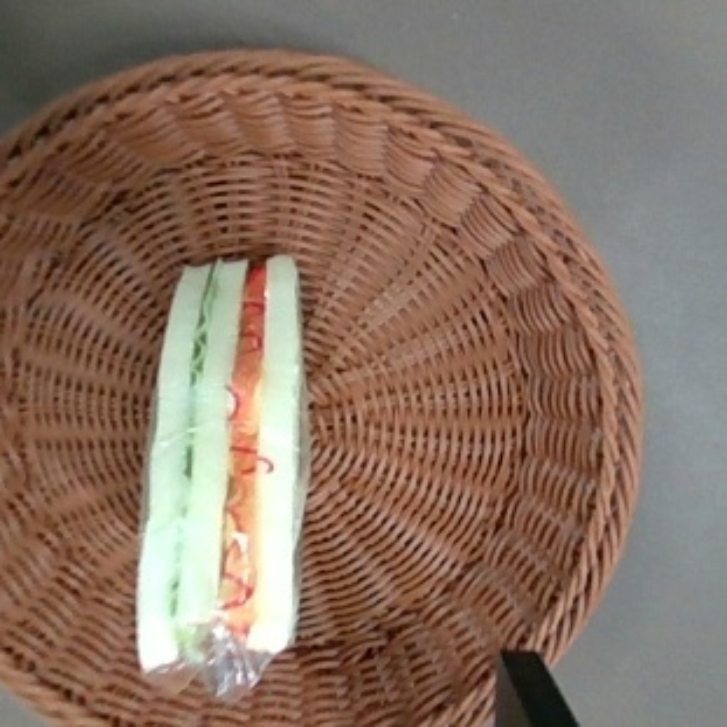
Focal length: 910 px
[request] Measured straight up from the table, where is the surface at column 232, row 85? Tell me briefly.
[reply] It's 0.059 metres up.
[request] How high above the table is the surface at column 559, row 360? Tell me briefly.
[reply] Its height is 0.039 metres.
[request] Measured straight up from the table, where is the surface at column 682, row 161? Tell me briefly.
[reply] It's 0.000 metres up.
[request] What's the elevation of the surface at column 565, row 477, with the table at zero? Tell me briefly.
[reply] It's 0.039 metres up.
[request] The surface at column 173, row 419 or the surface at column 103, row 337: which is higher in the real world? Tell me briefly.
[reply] It's the surface at column 173, row 419.
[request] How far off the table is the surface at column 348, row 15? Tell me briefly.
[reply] It's 0.000 metres up.
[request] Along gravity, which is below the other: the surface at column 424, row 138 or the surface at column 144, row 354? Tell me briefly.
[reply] The surface at column 144, row 354 is lower.
